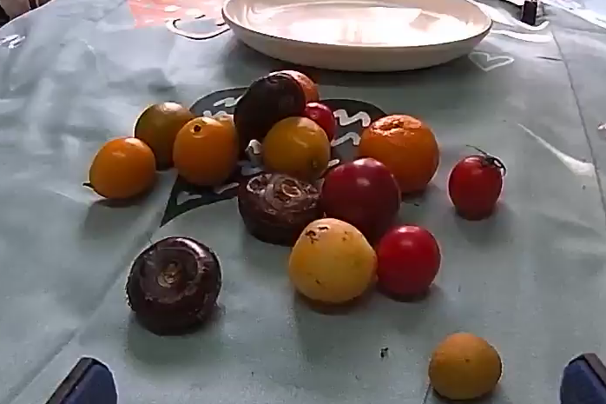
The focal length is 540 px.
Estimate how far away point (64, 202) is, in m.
0.285
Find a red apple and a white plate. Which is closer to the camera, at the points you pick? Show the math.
Red apple: at (359, 193), depth: about 25.5 cm
White plate: at (355, 24), depth: about 52.1 cm
Comparison: 25.5 < 52.1
Answer: red apple
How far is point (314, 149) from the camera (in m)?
0.288
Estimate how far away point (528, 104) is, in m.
0.391
